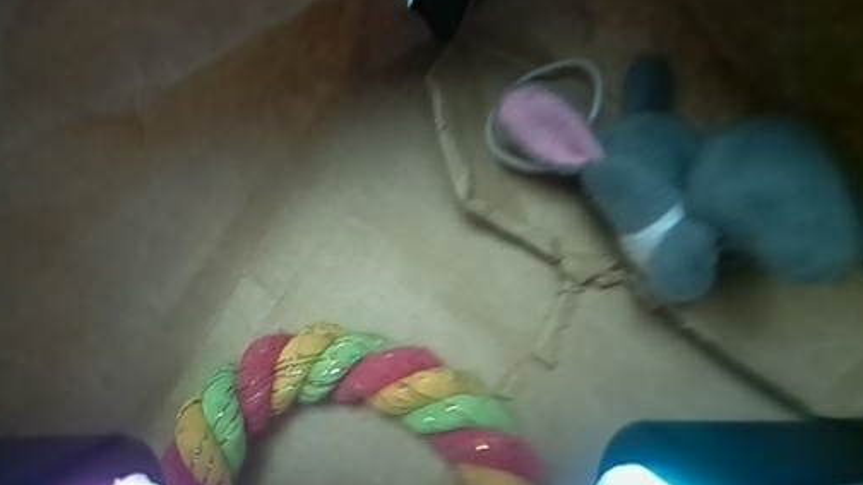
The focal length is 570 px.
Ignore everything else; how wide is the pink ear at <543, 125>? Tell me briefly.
About 1.5 centimetres, judging by the image.
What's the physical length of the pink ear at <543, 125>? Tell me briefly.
About 2.5 centimetres, I think.
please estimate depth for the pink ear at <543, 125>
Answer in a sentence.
That's 13.1 centimetres.
